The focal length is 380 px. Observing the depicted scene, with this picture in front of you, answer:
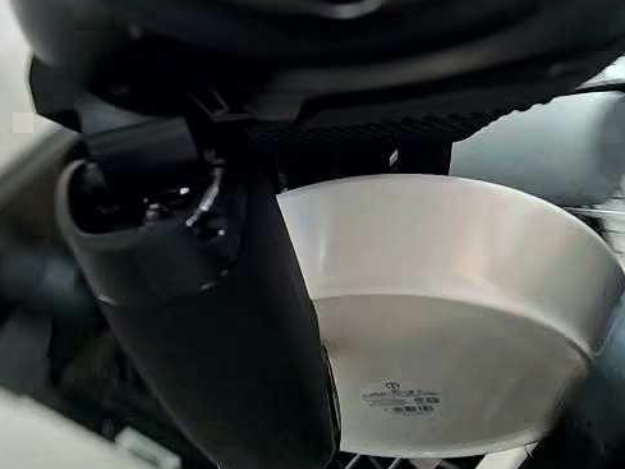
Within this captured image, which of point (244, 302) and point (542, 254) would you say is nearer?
point (244, 302)

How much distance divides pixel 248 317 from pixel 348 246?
0.128 feet

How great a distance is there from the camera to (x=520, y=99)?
0.059 meters

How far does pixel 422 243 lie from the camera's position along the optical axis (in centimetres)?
9.4

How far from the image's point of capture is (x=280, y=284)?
0.226ft

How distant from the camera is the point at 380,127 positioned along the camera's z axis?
0.258 ft

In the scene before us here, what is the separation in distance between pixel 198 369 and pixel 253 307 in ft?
0.053

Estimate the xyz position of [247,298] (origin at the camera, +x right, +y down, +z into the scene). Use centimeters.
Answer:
(-1.1, 1.1, 6.4)

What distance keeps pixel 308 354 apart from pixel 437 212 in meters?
0.046

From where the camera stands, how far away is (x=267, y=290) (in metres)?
0.066

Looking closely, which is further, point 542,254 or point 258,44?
point 542,254

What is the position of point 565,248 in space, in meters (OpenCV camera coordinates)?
(0.066, 0.004, 0.100)

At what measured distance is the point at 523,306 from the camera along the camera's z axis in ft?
0.309

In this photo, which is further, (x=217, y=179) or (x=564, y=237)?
(x=564, y=237)

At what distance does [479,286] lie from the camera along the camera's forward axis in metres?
0.093

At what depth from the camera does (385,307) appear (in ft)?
0.314

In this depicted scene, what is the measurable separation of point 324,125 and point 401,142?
3.0 centimetres
